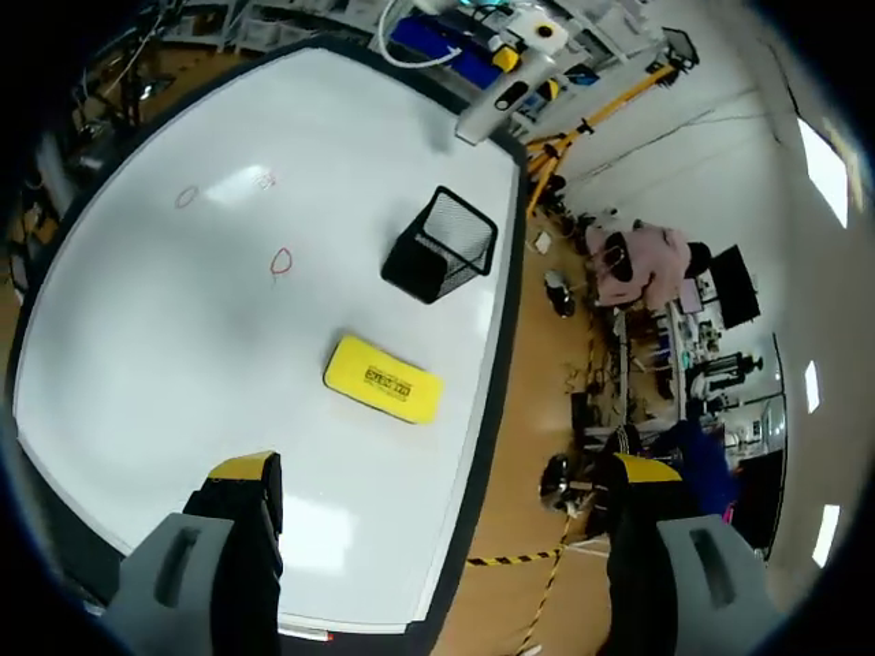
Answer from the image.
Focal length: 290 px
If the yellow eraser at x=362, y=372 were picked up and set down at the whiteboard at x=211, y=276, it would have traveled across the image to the left.
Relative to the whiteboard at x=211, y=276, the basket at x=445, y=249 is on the right in the image.
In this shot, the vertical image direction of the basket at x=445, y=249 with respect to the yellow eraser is up.
